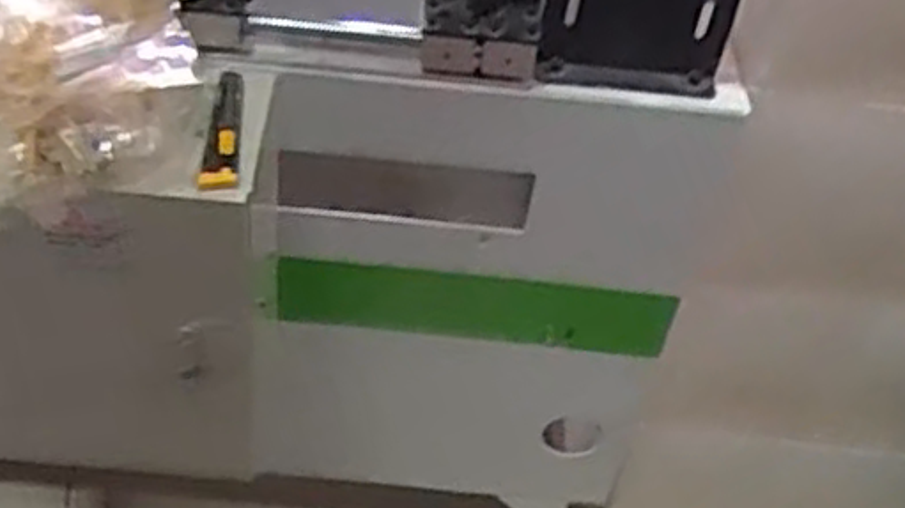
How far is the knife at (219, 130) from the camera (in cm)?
99.0
